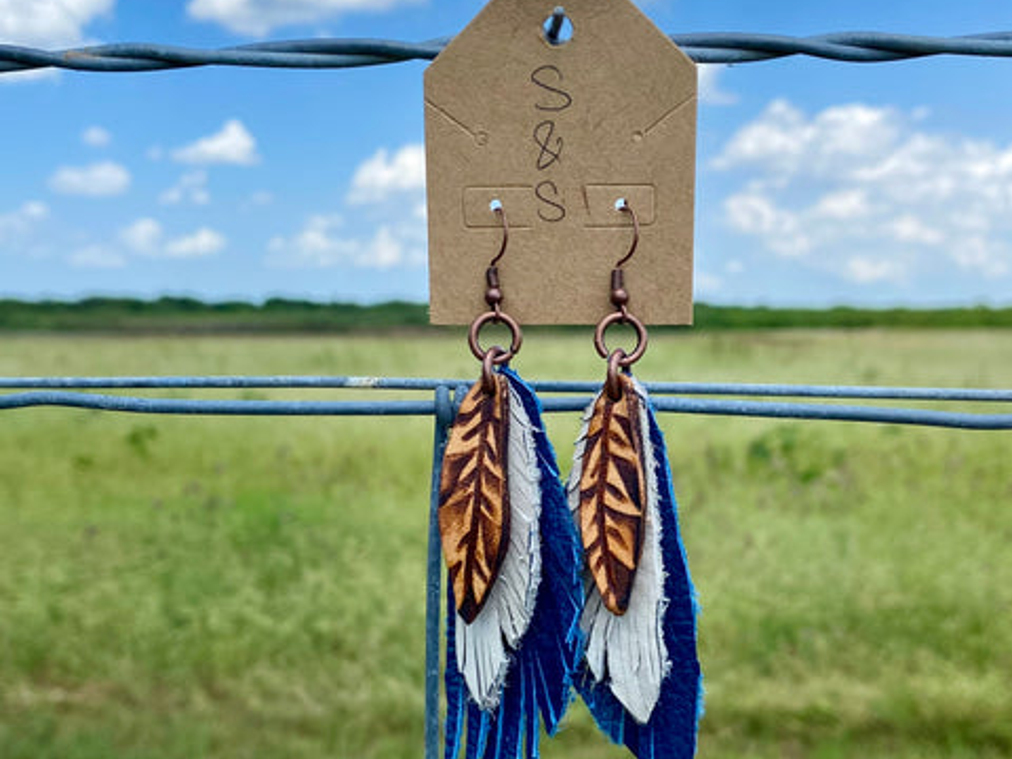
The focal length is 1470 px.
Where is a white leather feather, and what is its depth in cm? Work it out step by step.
Pixel: (644, 612)
Edge pixels: (639, 384), (639, 722)
Size in pixels = 722 − 384 = 338 px
True size ≈ 6.1 cm
Distance = focal length × true size ÷ size in pixels = 1470 × 6.1 ÷ 338 = 26.5 cm
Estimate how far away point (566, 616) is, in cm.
26.8
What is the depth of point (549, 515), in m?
0.27
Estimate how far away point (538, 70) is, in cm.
27.1
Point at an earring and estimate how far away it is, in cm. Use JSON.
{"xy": [635, 568], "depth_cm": 26.4}
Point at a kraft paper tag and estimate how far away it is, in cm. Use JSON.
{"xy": [561, 157], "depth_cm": 27.3}
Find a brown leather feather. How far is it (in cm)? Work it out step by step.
Pixel: (475, 496)
Edge pixels: (466, 623), (481, 384)
Size in pixels = √((481 − 466)² + (623 − 384)²) = 239 px
True size ≈ 4.2 cm
Distance = focal length × true size ÷ size in pixels = 1470 × 4.2 ÷ 239 = 25.8 cm
